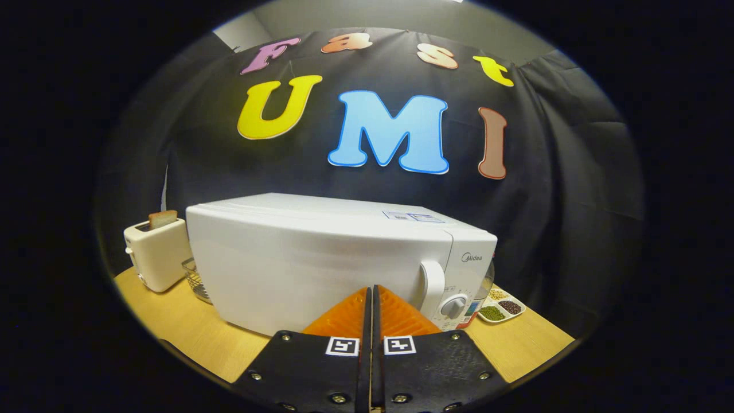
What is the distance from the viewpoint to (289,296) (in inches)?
6.60

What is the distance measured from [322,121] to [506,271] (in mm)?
899

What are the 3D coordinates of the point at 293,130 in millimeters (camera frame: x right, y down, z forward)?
(-244, -297, 493)

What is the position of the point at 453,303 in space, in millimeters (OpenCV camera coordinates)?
(95, 121, 183)

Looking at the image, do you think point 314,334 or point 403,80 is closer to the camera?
point 314,334

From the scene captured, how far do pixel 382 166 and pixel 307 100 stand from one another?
14.45 inches

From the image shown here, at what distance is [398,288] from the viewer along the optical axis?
0.564 ft

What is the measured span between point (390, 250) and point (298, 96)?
64.1 centimetres

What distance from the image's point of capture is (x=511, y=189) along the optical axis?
53.1 cm

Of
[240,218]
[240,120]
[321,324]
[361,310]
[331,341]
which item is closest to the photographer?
[331,341]

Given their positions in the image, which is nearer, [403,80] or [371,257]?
[371,257]

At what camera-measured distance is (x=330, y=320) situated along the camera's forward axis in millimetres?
91

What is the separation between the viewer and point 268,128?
485 millimetres

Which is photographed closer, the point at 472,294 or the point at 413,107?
the point at 472,294

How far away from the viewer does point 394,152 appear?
498 millimetres

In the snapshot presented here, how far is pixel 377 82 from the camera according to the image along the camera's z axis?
0.481 metres

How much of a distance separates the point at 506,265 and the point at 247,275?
0.786 meters

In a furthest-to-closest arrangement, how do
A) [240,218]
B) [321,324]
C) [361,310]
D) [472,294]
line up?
[472,294], [240,218], [361,310], [321,324]

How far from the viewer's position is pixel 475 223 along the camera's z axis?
0.549 m

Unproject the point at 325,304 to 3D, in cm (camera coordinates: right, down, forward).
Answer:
(-4.8, 10.9, 17.2)

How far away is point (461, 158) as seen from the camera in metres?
0.506

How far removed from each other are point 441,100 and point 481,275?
60.1 cm

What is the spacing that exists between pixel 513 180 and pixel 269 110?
902 mm
